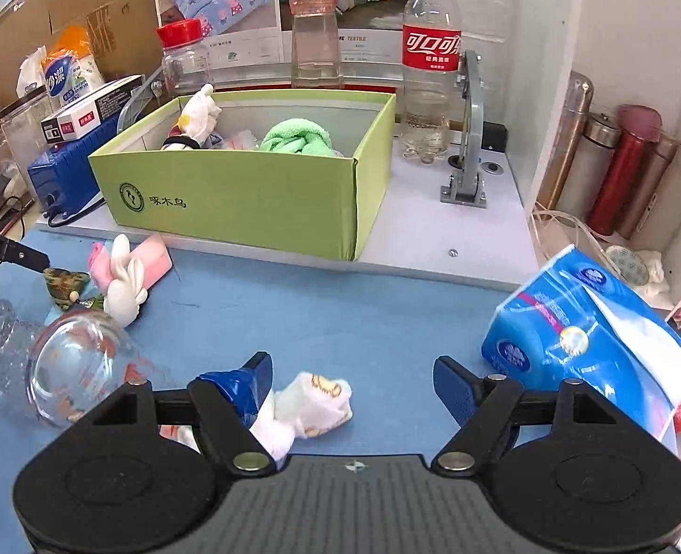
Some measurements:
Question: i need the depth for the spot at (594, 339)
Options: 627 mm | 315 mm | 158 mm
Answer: 158 mm

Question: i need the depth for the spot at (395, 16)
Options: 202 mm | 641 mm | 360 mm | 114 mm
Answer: 360 mm

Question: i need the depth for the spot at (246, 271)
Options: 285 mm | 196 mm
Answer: 285 mm

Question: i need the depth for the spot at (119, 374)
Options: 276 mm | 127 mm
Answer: 127 mm

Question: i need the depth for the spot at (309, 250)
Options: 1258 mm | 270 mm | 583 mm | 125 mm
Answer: 270 mm

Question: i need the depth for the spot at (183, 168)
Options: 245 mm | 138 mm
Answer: 245 mm

